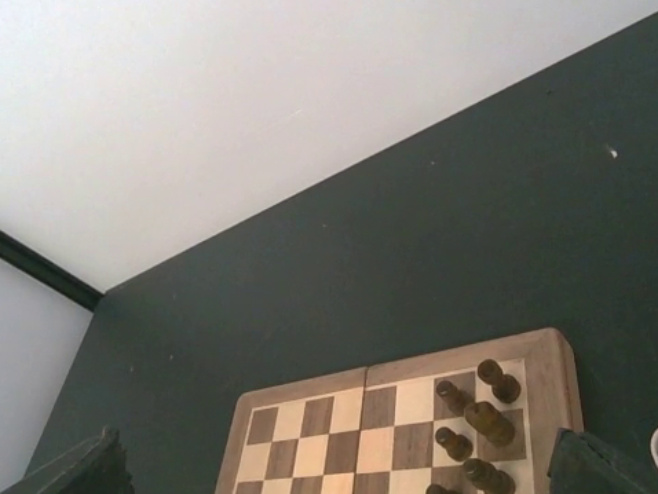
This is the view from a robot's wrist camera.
[request] From where the camera stands, is the point at <467, 355> or the point at <409, 163> closer?
[reply] point at <467, 355>
[request] How far off is the point at <328, 374> from whoever took this picture? [centimeters] Just the number.
[reply] 46.7
[request] What's the distance between the point at <328, 374> and the point at <185, 189>? [centimeters] Just the number.
[reply] 39.7
